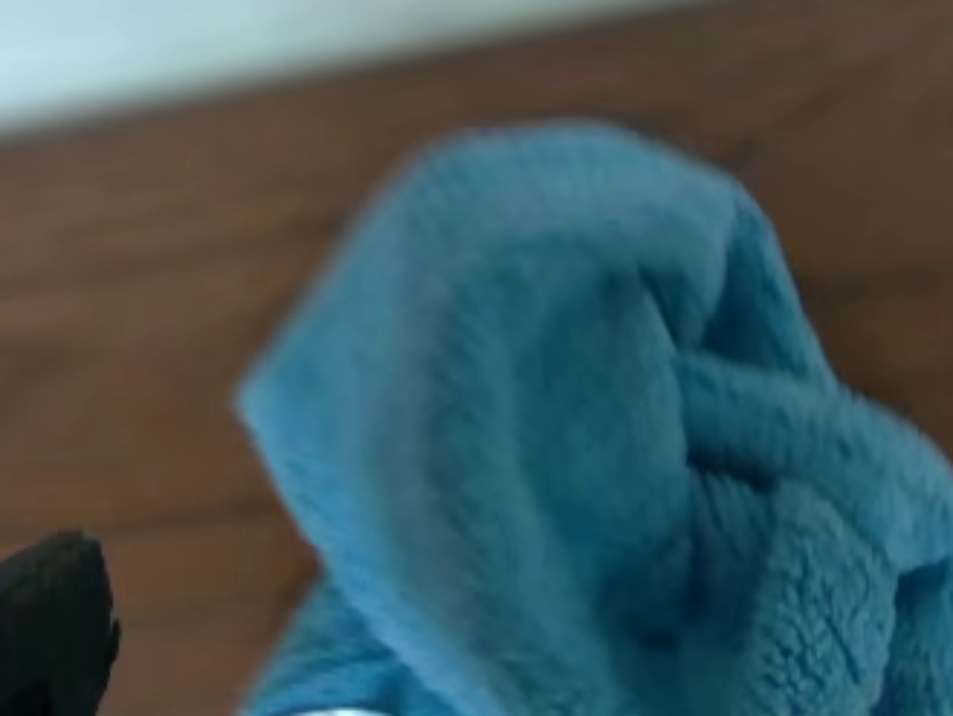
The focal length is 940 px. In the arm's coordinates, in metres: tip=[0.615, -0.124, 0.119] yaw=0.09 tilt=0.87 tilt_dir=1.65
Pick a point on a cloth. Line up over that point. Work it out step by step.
Cloth: at (656, 549)
Spot straight below the gripper: (532, 657)
Gap right in the picture ≈ 0.022 m
Gap up in the picture ≈ 0.018 m
Picture right, in the arm's axes = (cos(yaw), sin(yaw)) = (cos(0.09), sin(0.09)) = (0.996, 0.090)
Picture up, in the arm's axes = (-sin(yaw), cos(yaw)) = (-0.090, 0.996)
Move = gap right · picture right + gap up · picture up = 0.022 · (0.996, 0.090) + 0.018 · (-0.090, 0.996) = (0.020, 0.020) m
Goal = tip + move = (0.615, -0.124) + (0.020, 0.020) = (0.635, -0.104) m
Length of the move = √(0.020² + 0.020²) = 0.028 m
Lined up already (within 0.02 m)? 0.028 ≥ 0.02, so no
